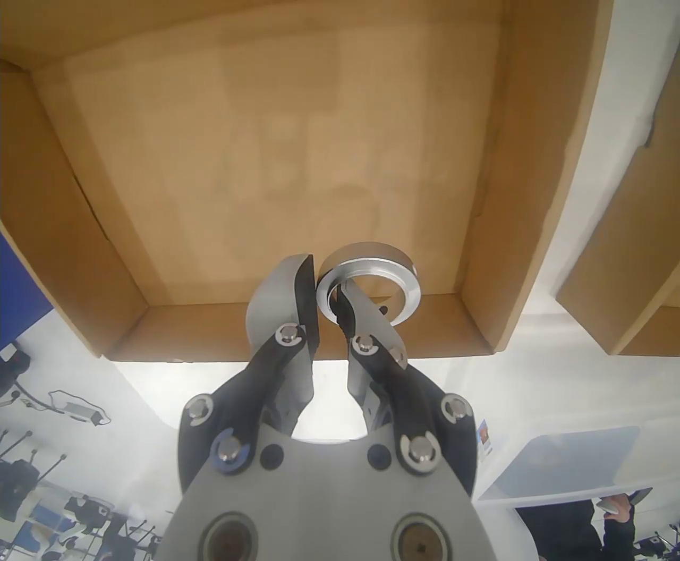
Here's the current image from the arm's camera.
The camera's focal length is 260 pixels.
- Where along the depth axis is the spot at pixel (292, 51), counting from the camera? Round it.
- Somewhere near 6 in.
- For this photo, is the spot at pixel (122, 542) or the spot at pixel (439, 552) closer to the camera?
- The spot at pixel (439, 552) is closer.
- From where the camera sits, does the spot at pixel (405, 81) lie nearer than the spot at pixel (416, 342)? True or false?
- true
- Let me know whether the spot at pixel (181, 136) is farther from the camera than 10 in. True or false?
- false
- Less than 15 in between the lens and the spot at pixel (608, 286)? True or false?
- true
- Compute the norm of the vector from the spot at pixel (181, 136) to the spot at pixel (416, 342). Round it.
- The distance is about 9 in.
